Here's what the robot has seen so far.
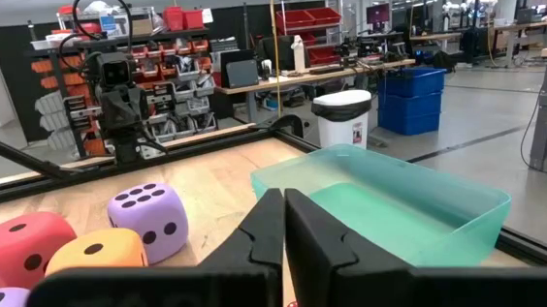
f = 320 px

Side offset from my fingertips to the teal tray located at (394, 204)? Right by 19.4 cm
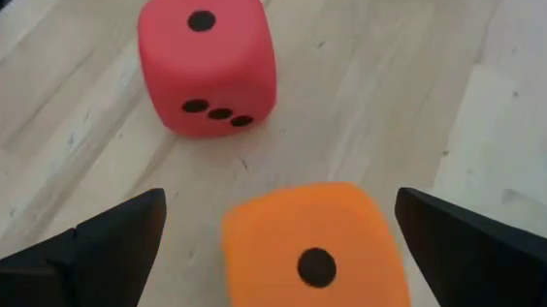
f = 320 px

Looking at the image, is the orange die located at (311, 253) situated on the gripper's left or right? Right
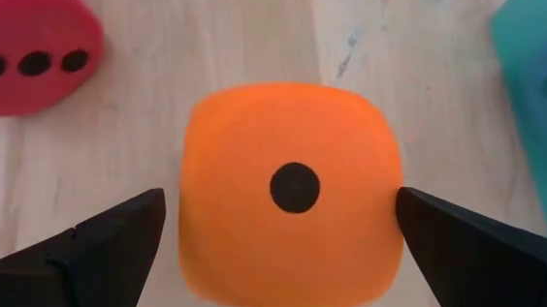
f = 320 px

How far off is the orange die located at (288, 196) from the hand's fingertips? Roughly 1.0 cm
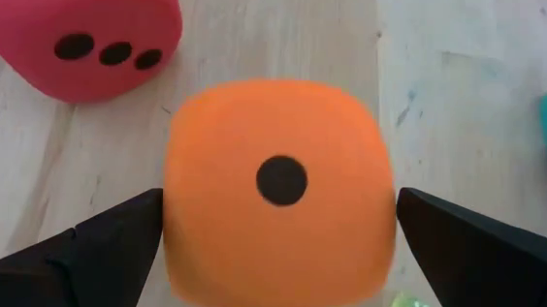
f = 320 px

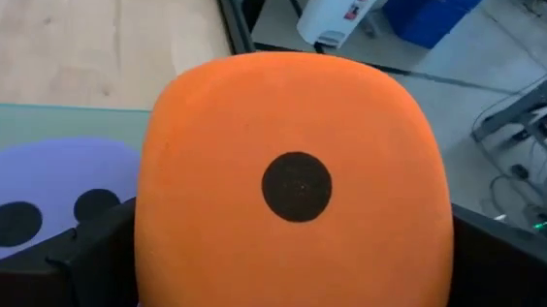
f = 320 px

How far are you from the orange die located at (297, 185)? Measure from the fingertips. Roughly 4.2 cm
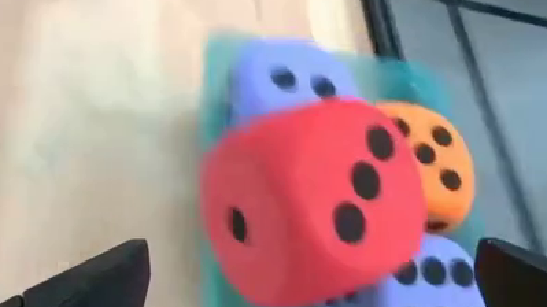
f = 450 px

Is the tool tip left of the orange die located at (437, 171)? Yes
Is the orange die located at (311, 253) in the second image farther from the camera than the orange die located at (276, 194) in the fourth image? Yes
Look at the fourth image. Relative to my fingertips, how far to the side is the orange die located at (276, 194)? Left by 0.2 cm
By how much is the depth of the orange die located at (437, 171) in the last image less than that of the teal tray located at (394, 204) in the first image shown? 16.8 cm
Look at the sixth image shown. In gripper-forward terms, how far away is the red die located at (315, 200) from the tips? Roughly 5.7 cm
